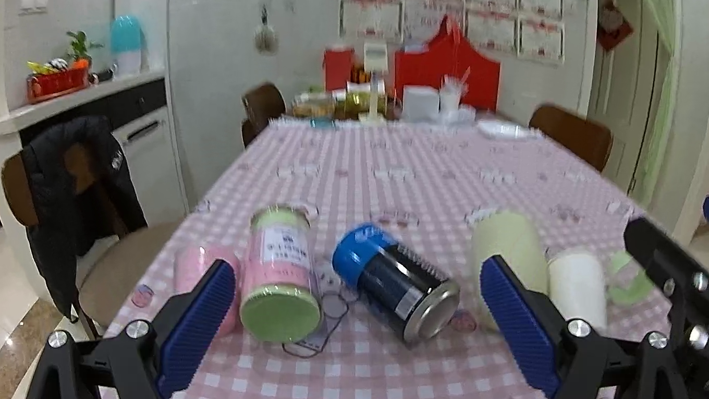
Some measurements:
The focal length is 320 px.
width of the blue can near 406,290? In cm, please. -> 6.0 centimeters
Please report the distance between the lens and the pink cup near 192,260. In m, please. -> I'd estimate 0.253 meters.
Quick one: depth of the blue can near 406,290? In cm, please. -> The blue can near 406,290 sits about 23.7 centimeters away.
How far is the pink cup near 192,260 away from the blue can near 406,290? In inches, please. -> approx 7.3 inches
